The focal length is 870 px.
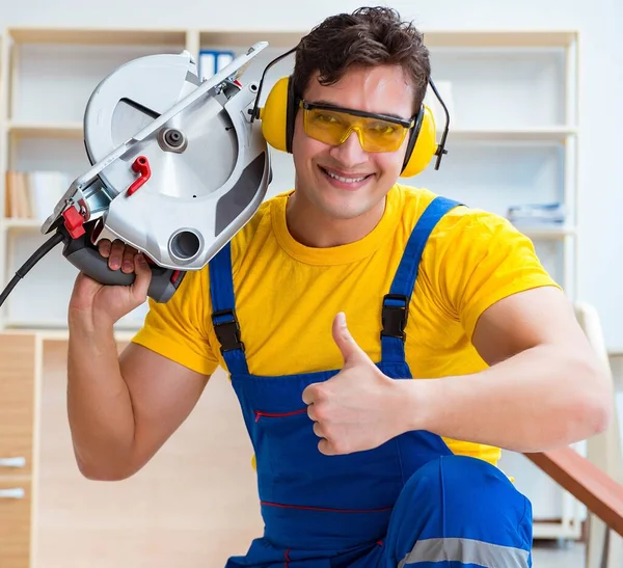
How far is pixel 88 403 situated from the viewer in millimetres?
1500

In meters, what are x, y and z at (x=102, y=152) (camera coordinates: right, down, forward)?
(-0.32, -0.20, 1.31)

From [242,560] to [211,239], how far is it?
639mm

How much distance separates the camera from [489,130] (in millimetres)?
3906

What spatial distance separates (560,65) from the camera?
4211 millimetres

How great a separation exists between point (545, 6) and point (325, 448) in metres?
3.69

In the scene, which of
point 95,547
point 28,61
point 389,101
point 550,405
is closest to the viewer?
point 550,405

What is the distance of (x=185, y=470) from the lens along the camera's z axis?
10.6ft

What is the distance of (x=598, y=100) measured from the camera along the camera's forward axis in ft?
13.8

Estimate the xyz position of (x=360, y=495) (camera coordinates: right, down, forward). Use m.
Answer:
(0.09, 0.37, 1.50)

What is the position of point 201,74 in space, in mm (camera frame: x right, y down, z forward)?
(-488, -934, 3857)

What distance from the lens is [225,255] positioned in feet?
5.17

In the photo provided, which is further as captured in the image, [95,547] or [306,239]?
[95,547]

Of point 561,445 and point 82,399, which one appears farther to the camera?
point 82,399

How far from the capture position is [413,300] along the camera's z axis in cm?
147

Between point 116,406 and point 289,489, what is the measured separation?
1.12 ft

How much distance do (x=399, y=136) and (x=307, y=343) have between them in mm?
391

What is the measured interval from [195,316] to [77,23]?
10.0 feet

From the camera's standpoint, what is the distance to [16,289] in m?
4.14

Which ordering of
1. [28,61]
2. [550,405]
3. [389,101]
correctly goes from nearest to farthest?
[550,405] → [389,101] → [28,61]

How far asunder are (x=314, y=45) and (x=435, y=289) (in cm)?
46

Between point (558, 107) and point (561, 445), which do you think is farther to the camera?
point (558, 107)

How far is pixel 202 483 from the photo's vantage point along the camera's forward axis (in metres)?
3.21
